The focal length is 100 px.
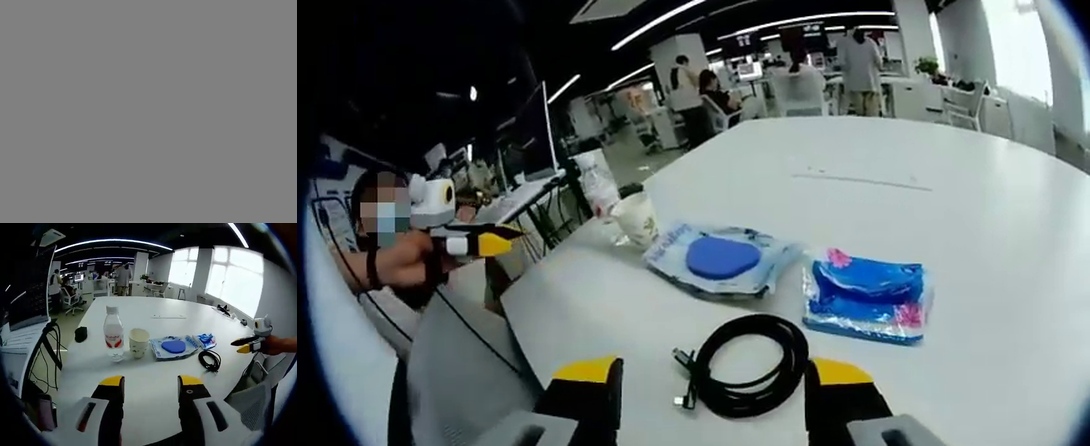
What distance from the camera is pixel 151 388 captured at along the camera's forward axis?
0.24m

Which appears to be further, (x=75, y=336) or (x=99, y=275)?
(x=99, y=275)

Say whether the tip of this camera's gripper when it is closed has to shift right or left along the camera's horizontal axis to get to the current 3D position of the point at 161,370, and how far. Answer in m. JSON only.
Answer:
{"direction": "right", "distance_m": 0.035}

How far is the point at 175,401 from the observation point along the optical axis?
207 mm

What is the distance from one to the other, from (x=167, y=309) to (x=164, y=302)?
0.747ft

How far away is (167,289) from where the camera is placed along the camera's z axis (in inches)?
133.01

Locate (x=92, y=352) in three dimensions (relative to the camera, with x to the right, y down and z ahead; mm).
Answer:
(-212, 67, 303)

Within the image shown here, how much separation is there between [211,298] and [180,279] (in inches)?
73.28

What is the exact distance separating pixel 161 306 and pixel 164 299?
347mm

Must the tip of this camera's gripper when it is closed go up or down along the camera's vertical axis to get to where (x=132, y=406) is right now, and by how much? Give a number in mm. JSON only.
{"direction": "down", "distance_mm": 124}

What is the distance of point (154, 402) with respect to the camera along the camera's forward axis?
20.0 cm

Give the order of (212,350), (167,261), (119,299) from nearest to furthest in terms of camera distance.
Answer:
(212,350) < (119,299) < (167,261)

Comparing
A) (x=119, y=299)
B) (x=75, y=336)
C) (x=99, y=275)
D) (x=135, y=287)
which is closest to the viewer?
(x=75, y=336)

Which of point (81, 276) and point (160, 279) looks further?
point (160, 279)

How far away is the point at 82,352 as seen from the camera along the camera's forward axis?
0.954 feet

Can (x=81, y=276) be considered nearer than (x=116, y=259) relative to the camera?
Yes

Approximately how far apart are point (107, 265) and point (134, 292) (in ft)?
4.36

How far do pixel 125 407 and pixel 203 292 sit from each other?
3469 mm

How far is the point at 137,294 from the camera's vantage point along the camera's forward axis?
10.283 feet

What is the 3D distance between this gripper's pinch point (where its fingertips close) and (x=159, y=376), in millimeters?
170

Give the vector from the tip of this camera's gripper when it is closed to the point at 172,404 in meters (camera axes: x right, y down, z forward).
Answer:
(0.056, 0.131, 0.077)

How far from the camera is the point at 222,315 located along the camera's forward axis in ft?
3.81

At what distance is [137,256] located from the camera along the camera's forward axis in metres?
4.63

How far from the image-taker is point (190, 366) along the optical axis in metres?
0.32

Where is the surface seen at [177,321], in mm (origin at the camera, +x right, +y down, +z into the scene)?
(179, -84, 638)

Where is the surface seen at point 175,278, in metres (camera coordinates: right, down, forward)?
(1.147, -2.583, 4.012)

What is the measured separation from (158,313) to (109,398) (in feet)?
2.26
